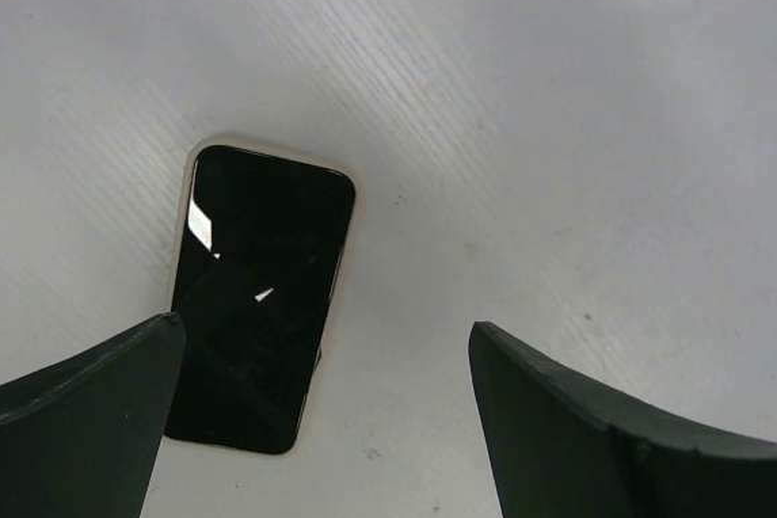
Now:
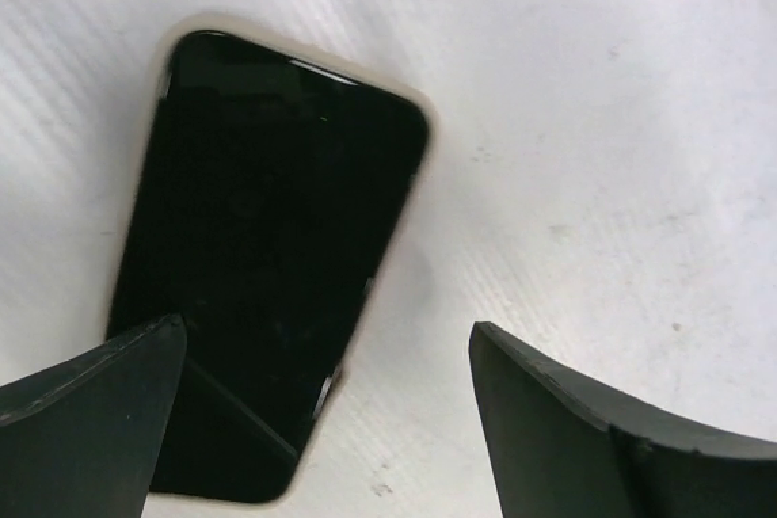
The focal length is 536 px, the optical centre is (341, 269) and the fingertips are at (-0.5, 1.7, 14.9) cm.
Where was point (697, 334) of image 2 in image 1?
[609, 322]
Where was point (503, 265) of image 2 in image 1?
[432, 273]
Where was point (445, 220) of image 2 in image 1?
[383, 244]
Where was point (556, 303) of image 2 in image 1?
[481, 300]
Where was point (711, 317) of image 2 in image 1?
[616, 308]
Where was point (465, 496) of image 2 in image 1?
[442, 465]
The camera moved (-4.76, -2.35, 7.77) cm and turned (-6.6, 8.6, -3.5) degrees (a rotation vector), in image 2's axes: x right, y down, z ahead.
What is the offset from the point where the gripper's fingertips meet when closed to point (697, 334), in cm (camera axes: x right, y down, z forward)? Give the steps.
In image 1: (609, 322)
Lens distortion: small
With the camera's turn undone = (609, 322) rotated by (6.6, -8.6, 3.5) degrees = (512, 272)
Parallax in x = 512 − 697 = -185 px
Pixels from centre = 512 − 341 = 171 px
Depth = (focal length × move right − pixels from centre × move ahead) ÷ parallax = (536 × (-4.76) − 171 × 7.77) ÷ (-185) = (-2551.36 − 1328.67) ÷ (-185) = -3880.03 ÷ (-185) = 21.0 cm
Right of the camera ≈ 14.2 cm
Down from the camera ≈ 2.6 cm
From the fingertips = (right, down, depth) − fingertips = (14.2, 2.6, 21.0) − (-0.5, 1.7, 14.9) = (14.7, 0.9, 6.1) cm
Between the fingers? no
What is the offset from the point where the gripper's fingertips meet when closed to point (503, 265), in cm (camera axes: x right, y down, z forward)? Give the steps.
In image 1: (432, 273)
Lens distortion: small
With the camera's turn undone = (432, 273) rotated by (6.6, -8.6, 3.5) degrees = (352, 214)
Parallax in x = 352 − 503 = -151 px
Pixels from centre = 352 − 341 = 11 px
Depth = (focal length × move right − pixels from centre × move ahead) ÷ parallax = (536 × (-4.76) − 11 × 7.77) ÷ (-151) = (-2551.36 − 85.47) ÷ (-151) = -2636.83 ÷ (-151) = 17.5 cm
Right of the camera = (x − centre x) × depth ÷ focal length = (503 − 341) × 17.5 ÷ 536 = 5.3 cm
Down from the camera = (y − centre y) × depth ÷ focal length = (265 − 269) × 17.5 ÷ 536 = -0.1 cm
From the fingertips = (right, down, depth) − fingertips = (5.3, -0.1, 17.5) − (-0.5, 1.7, 14.9) = (5.8, -1.8, 2.6) cm
Between the fingers? no
